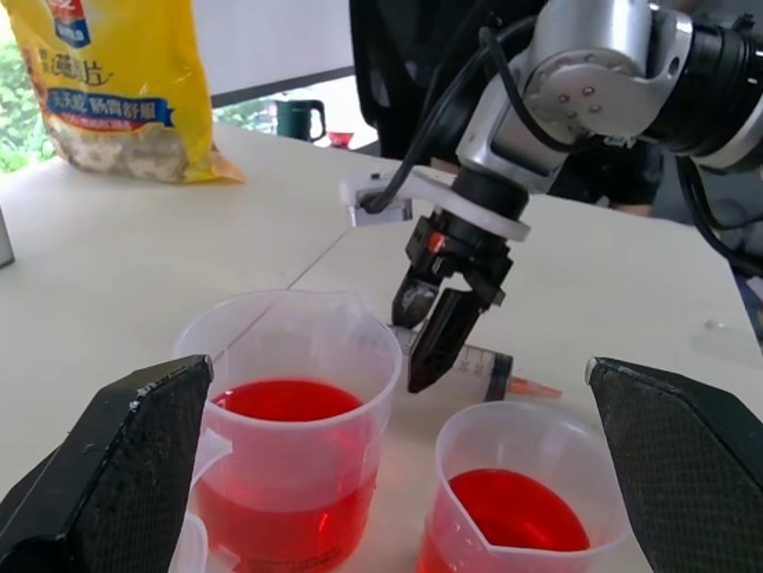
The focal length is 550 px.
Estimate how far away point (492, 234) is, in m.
0.305
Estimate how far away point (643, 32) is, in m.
0.252
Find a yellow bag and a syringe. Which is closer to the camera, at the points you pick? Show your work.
Yellow bag: at (115, 69), depth ≈ 51.7 cm
Syringe: at (480, 377), depth ≈ 34.6 cm
Comparison: 34.6 < 51.7
Closer: syringe
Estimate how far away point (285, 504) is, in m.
0.216
